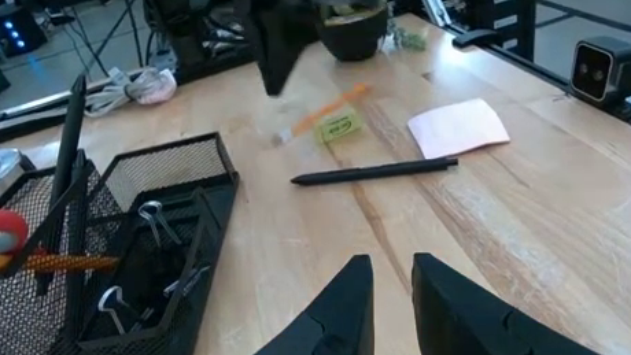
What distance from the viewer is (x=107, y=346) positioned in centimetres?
25.1

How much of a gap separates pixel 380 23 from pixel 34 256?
0.486 metres

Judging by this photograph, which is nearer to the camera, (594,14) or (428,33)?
(428,33)

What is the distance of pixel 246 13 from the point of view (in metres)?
0.373

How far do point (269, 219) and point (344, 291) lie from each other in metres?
0.292

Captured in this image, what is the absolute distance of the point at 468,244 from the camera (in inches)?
11.44

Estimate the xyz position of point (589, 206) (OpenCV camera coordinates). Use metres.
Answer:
(0.187, 0.020, 0.289)

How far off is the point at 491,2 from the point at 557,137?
19.49 inches

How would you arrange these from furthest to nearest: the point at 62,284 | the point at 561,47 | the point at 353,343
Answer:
1. the point at 561,47
2. the point at 62,284
3. the point at 353,343

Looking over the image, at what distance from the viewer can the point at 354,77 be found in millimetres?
570

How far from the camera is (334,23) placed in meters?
0.582

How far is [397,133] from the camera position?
432 millimetres

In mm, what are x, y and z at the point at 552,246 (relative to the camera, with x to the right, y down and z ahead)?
(150, 43, 270)

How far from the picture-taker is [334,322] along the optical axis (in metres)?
0.069

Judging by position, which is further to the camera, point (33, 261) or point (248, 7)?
point (248, 7)

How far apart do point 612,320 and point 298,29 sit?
1.056ft

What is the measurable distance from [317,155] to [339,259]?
0.148 meters

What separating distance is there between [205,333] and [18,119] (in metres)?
0.603

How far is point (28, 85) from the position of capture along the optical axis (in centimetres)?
459.1

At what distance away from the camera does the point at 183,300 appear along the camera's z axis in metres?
0.283

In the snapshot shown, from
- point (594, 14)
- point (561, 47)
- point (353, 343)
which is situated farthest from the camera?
point (594, 14)

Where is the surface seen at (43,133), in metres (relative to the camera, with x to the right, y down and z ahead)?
(-0.404, -0.065, 0.688)

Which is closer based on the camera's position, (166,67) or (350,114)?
(350,114)
